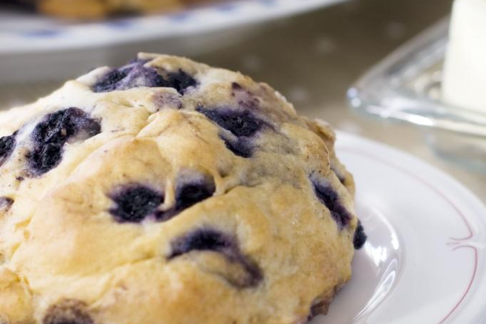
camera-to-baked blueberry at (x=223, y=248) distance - 30 cm
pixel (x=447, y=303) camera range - 31 cm
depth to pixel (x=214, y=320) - 30 cm
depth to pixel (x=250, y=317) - 30 cm
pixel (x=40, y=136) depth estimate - 32 cm
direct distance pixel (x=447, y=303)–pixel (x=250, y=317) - 4 cm
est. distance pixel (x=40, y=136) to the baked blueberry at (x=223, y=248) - 5 cm
